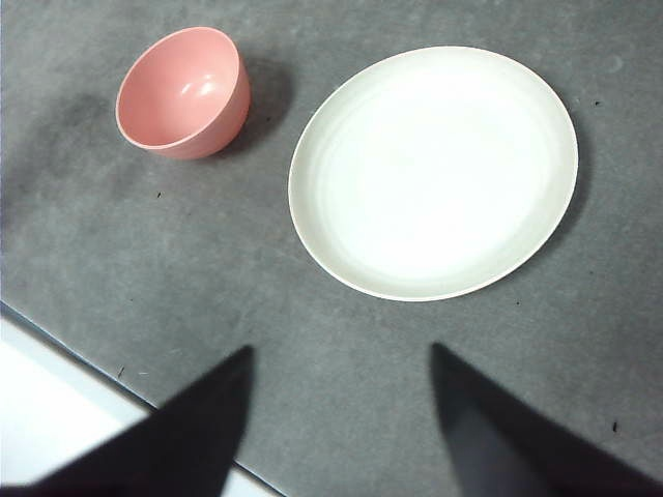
Prompt: Quick question: does the bowl @ (183, 93) need to move left to line up with the motionless gripper? True or false?
Response: False

Prompt: Hey, the place where the bowl @ (183, 93) is: how would the plate @ (433, 171) have to move to get there, in the camera's left/right, up/down and forward/back?
Response: Left: 8.6 in, up: 3.5 in and forward: 3.9 in

